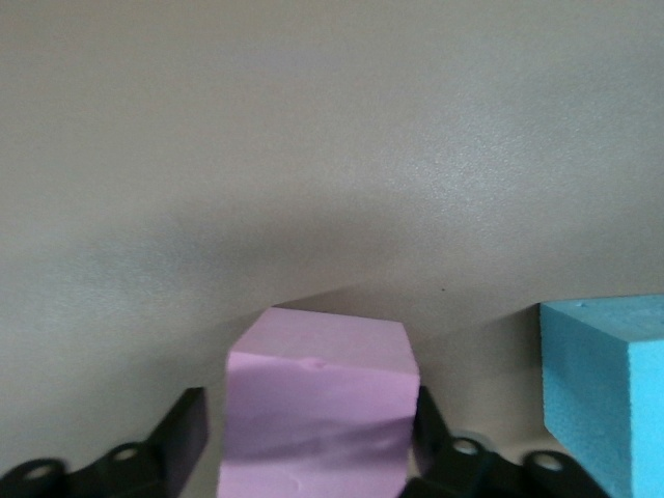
How far is pixel (407, 283) from the light blue block at (607, 384) in centimetres? Just the number. 8
I want to know how far pixel (161, 316) is from pixel (358, 209). Give it in centimetres. Just the number. 11
What depth would a depth sensor at the camera report for the light blue block at (607, 384) in centimetres? Just the number. 13
Need depth of pixel (310, 167) from the camera. Give it in centimetres. Just the number. 18
depth of pixel (474, 214)
Give it in centimetres. Just the number. 18
Kindly provide the distance between pixel (310, 167) and pixel (474, 214). Give it in centimetres. Just the number. 8
If I'm looking through this camera, how far away is pixel (78, 410) in centimetres? Just the number. 20
